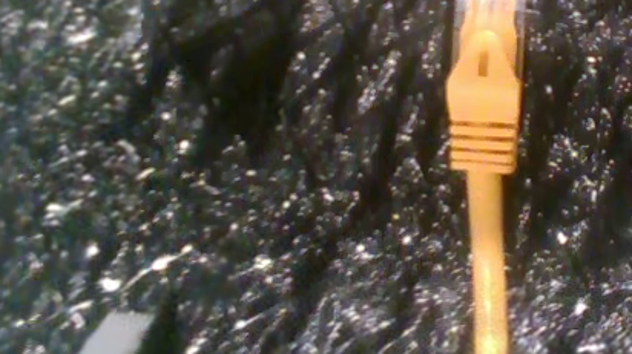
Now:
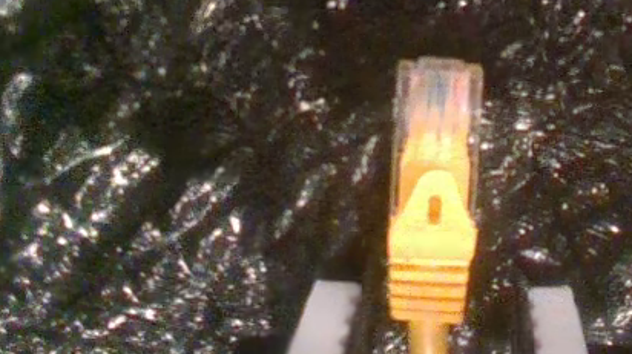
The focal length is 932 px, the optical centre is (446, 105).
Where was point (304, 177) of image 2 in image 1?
[385, 57]
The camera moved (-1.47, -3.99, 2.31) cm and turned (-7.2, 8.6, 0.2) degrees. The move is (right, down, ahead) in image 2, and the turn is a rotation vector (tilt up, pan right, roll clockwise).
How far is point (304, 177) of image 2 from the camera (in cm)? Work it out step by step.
In image 1: (385, 57)
Lens distortion: small
Without the rotation = (385, 57) rotated by (7.2, -8.6, -0.2) degrees = (239, -64)
Disparity in y = -64 - 177 = -241 px
Pixels from centre = -64 - 105 = -169 px
Depth = (focal length * move down - pixels from centre * move ahead) / disparity = (932 * (-3.99) - (-169) * 2.31) / (-241) = (-3718.68 - (-390.39)) / (-241) = -3328.29 / (-241) = 13.8 cm
